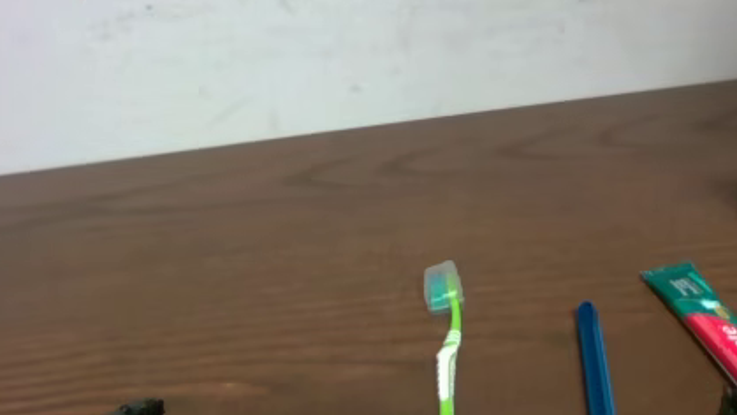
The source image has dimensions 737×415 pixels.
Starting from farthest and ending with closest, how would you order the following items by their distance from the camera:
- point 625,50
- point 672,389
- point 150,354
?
point 625,50, point 150,354, point 672,389

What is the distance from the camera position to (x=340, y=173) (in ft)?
1.77

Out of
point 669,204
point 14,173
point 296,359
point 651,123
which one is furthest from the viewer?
point 14,173

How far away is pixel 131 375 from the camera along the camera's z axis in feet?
1.16

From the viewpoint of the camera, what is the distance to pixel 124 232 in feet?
1.64

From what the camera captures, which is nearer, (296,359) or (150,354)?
(296,359)

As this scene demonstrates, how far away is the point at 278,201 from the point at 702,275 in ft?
1.11

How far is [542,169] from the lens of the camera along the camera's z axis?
0.49 metres

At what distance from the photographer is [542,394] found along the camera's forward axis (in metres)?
0.29

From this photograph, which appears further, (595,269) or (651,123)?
(651,123)

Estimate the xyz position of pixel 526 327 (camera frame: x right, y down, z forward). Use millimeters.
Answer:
(96, 73, 336)

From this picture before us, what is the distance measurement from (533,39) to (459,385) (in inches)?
15.98

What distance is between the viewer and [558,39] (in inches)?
22.93

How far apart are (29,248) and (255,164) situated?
20.2 cm

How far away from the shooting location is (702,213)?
0.41 meters

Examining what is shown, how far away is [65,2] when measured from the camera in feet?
1.79

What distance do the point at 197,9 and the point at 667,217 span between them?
451mm

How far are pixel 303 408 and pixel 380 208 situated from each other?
204 millimetres

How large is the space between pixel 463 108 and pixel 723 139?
0.850 ft

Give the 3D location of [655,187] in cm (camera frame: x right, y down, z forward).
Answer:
(23.5, -1.7, 44.7)

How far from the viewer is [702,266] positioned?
0.36 meters

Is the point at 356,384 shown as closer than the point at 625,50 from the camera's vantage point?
Yes

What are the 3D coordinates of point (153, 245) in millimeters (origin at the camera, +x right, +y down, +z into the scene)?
(-170, 31, 475)
